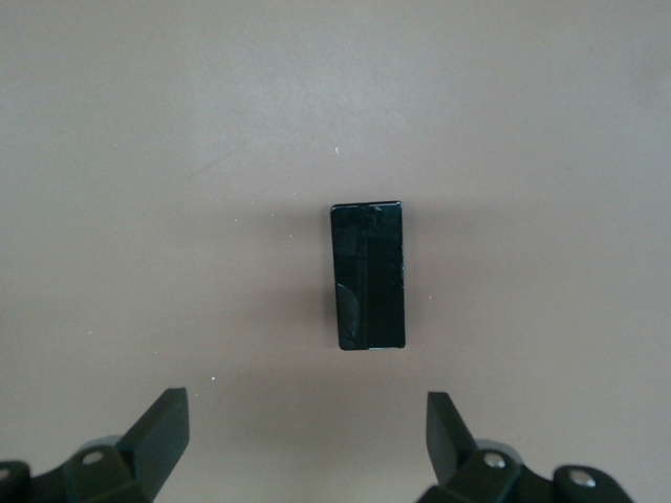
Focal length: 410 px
Q: What is the distance between the camera and the spot at (381, 307)?
A: 42.5 centimeters
Q: From the camera, how far is the spot at (502, 454)?
A: 10.7 centimeters
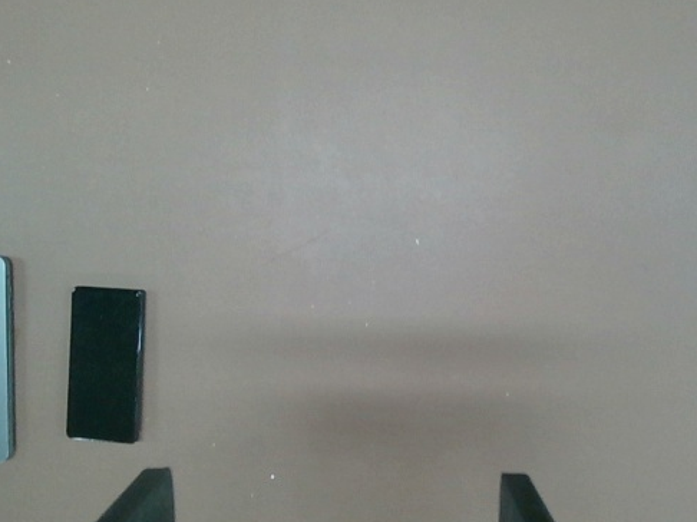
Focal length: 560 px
Q: What is the distance between the camera and the spot at (35, 521)?
A: 58.6 centimeters
Q: From the camera, how far is the spot at (49, 362)?
A: 58.2 centimeters
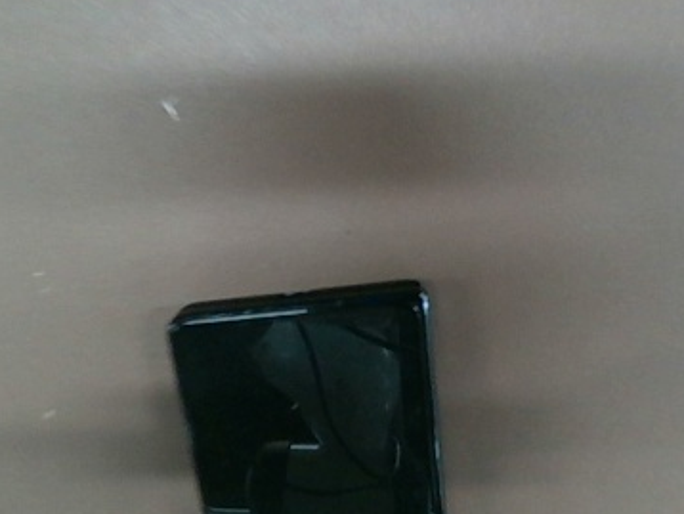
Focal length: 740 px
Q: What is the distance between the camera and the spot at (497, 323)?
A: 21.0 centimeters
Q: From the camera, how far is the spot at (283, 115)?
A: 19.4 centimeters
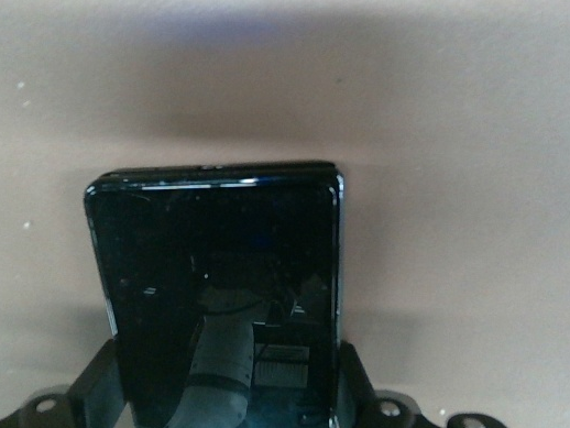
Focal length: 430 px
Q: What is the distance between the camera and the spot at (6, 354)?
A: 15.0 centimeters
Q: From the camera, how far is the spot at (473, 245)?
A: 13.4 centimeters
